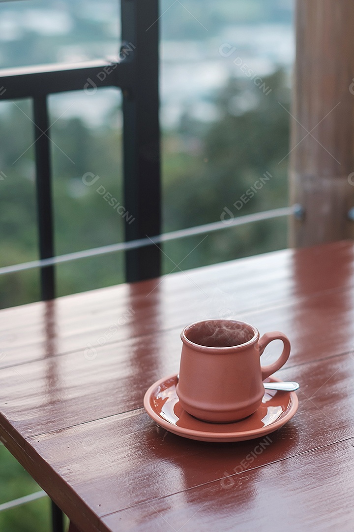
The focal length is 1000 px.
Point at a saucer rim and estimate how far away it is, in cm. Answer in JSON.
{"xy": [220, 434], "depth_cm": 96.9}
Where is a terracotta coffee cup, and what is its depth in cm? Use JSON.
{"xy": [225, 369], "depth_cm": 98.0}
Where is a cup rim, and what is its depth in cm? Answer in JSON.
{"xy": [220, 348], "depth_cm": 97.7}
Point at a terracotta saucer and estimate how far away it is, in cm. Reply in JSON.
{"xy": [218, 432], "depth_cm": 98.1}
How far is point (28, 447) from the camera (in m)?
0.989
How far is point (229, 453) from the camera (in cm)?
97.1
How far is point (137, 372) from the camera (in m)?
1.148
